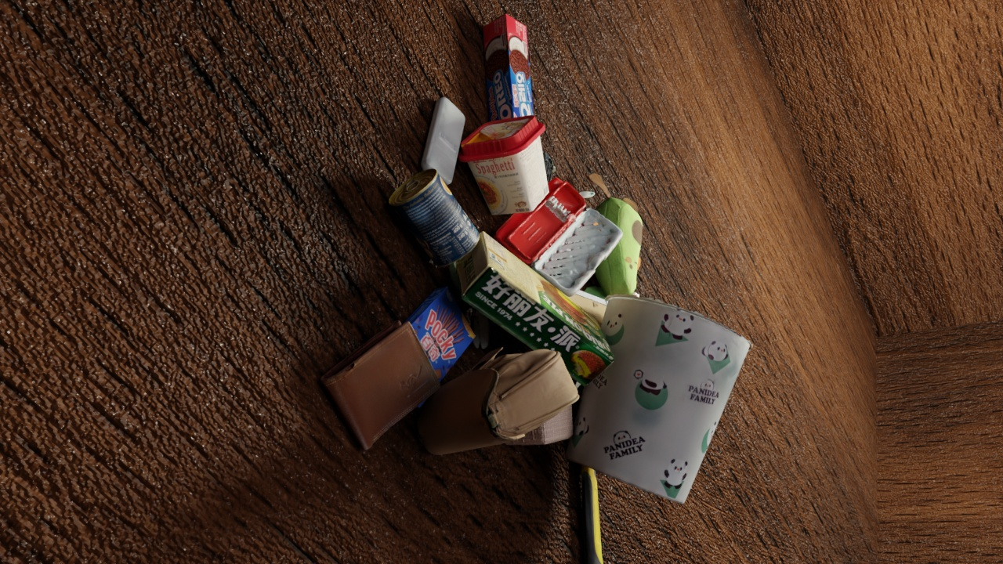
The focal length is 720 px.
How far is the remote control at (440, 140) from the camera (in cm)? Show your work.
Opposite edges: (444, 96), (448, 184)
Actual size parallel to the image plane ≈ 12.8 cm
Size in pixels = √((448 - 444)² + (184 - 96)²) = 88 px
Depth = focal length × actual size / size in pixels = 720 × 12.8 / 88 = 104.7 cm
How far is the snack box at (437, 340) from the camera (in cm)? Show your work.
Opposite edges: (444, 287), (440, 381)
Actual size parallel to the image plane ≈ 12.1 cm
Size in pixels = √((444 - 440)² + (381 - 287)²) = 94 px
Depth = focal length × actual size / size in pixels = 720 × 12.1 / 94 = 92.7 cm
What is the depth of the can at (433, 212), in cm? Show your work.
Opposite edges: (406, 180), (464, 255)
Actual size parallel to the image plane ≈ 12.6 cm
Size in pixels = √((464 - 406)² + (255 - 180)²) = 95 px
Depth = focal length × actual size / size in pixels = 720 × 12.6 / 95 = 95.5 cm
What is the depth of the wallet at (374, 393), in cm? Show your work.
Opposite edges: (340, 414), (425, 352)
Actual size parallel to the image plane ≈ 12.1 cm
Size in pixels = √((425 - 340)² + (414 - 352)²) = 105 px
Depth = focal length × actual size / size in pixels = 720 × 12.1 / 105 = 83.0 cm
